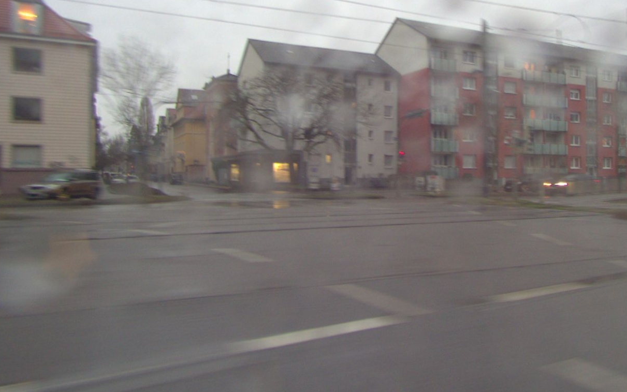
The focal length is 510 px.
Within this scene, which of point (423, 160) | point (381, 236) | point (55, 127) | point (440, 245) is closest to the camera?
point (440, 245)

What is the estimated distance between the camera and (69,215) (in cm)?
1441

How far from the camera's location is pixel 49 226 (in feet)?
38.8

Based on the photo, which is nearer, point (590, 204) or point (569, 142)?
point (590, 204)

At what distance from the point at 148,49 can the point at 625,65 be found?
58.9m

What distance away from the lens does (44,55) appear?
114 ft

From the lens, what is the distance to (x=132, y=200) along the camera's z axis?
1022 inches

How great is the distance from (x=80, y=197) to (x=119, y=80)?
585 cm

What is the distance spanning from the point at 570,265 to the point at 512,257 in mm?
889

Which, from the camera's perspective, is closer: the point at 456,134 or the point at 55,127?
the point at 55,127

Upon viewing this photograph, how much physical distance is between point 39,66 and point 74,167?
21.9 ft

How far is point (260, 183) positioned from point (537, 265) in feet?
142

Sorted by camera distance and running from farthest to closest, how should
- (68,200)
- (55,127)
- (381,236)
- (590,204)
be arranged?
(55,127)
(68,200)
(590,204)
(381,236)

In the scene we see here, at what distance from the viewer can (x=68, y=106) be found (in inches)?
1397

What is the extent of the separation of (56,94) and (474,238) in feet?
109

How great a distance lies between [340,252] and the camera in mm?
8272

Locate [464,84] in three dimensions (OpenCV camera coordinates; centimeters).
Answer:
(1588, -1125, 5159)

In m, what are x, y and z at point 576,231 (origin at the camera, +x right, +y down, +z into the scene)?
(5.73, 0.76, 10.71)

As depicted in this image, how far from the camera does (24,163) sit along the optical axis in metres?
34.9

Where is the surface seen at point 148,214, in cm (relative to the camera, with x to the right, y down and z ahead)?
(-440, 46, 1426)

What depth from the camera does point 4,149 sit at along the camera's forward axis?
3439cm

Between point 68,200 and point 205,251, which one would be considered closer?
point 205,251

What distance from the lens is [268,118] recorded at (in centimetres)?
4930
